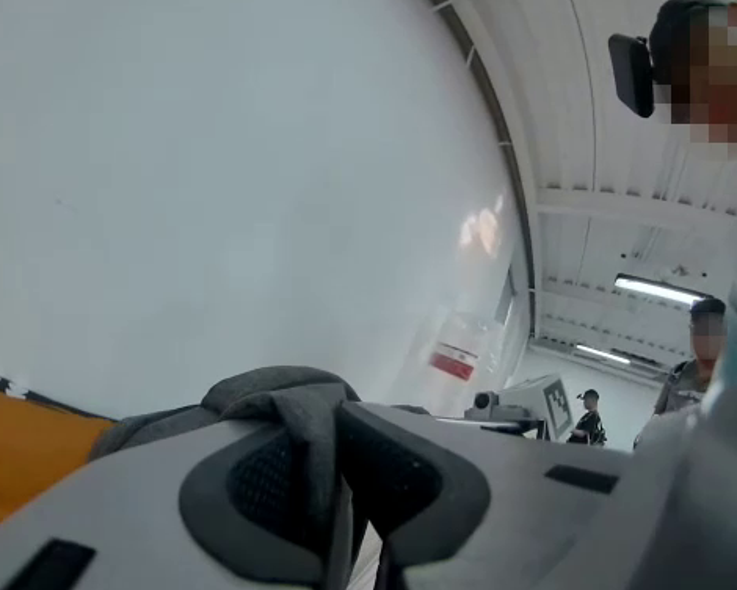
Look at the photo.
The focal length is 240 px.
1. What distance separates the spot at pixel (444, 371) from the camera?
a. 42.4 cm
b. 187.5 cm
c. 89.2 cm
c.
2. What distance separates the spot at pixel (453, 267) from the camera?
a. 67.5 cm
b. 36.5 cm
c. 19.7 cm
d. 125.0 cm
d.
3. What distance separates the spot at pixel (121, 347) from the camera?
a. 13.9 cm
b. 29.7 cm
b.
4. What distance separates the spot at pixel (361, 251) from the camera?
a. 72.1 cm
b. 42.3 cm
a.
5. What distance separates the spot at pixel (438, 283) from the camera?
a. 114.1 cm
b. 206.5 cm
a.
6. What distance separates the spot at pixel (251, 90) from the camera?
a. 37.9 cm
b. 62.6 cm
a.
